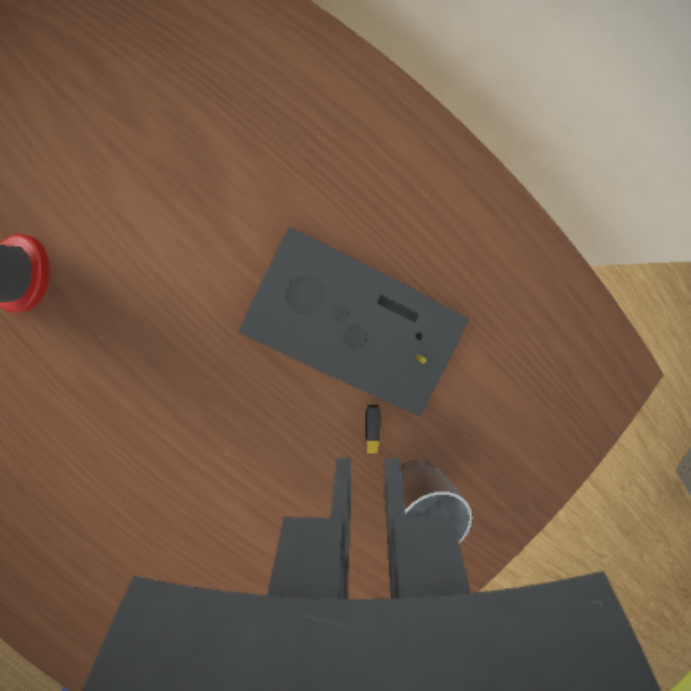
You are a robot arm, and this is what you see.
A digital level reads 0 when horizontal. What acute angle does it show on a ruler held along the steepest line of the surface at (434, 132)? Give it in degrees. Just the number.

0

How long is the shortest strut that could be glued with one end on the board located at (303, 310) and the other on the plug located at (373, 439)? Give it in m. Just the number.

0.009

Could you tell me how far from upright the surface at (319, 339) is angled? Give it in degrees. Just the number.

90

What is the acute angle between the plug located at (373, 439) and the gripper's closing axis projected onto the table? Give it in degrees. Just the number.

89

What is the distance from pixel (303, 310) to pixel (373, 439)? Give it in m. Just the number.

0.154

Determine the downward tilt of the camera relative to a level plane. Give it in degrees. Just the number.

81

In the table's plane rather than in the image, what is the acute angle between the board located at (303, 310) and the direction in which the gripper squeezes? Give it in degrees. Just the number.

27

